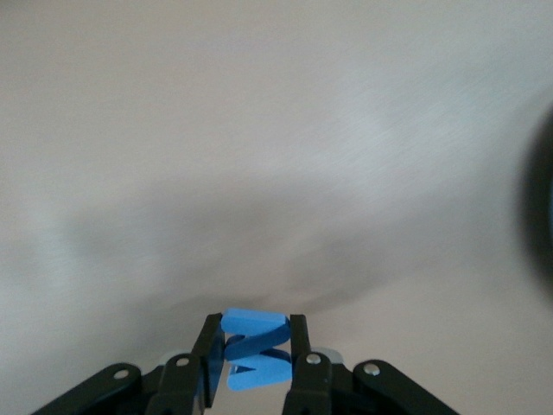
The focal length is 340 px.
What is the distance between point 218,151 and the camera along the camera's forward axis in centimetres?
21.3

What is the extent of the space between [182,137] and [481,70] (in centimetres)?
19.1

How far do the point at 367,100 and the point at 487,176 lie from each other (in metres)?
0.09

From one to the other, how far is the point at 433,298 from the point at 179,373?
17.0cm

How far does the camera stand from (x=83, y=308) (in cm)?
22.3

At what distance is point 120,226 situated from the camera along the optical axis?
0.715 ft

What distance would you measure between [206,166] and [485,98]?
179 mm

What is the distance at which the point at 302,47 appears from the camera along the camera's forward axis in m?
0.21

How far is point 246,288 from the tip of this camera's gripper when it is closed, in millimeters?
56

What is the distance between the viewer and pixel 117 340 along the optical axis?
223 mm

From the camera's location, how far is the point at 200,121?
0.695 ft

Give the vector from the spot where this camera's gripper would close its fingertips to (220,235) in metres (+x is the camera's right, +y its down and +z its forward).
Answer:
(-0.026, -0.042, 0.053)

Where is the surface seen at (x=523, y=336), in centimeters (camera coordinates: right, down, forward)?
(15.9, 8.3, 21.4)

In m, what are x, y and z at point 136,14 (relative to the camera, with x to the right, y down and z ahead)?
(-0.089, -0.122, 0.208)

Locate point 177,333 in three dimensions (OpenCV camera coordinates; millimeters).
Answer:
(-67, 83, 222)

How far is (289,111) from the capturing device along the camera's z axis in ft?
0.69

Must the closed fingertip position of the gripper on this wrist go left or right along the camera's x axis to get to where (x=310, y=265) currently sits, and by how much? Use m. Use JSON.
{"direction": "right", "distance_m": 0.032}

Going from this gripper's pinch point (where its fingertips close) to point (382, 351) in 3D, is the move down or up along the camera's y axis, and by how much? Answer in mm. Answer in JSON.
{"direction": "down", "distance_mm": 34}

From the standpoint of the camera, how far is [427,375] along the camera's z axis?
0.22 meters

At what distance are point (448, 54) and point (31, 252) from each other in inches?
11.71

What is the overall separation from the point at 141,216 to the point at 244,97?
10.2 cm

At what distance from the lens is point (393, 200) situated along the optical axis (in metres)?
0.21
